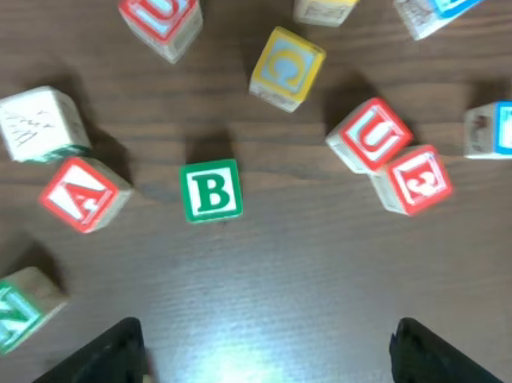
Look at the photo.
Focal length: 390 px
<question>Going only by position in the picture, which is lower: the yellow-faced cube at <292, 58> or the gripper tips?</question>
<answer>The gripper tips.</answer>
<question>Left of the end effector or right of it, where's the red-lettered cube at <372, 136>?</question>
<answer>Right.</answer>
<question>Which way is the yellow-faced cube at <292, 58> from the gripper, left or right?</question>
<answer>Right.</answer>
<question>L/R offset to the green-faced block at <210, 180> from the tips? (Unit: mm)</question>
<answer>28 mm to the left.</answer>
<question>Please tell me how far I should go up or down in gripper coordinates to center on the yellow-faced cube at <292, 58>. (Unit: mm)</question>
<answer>51 mm up.</answer>
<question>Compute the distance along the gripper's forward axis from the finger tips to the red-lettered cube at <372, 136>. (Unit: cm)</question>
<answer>Roughly 13.1 cm.</answer>
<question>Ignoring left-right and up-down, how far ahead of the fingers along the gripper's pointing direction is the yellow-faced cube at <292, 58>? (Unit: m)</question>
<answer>Roughly 0.143 m.</answer>
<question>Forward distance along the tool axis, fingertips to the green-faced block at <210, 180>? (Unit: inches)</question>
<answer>Roughly 4.5 in.</answer>
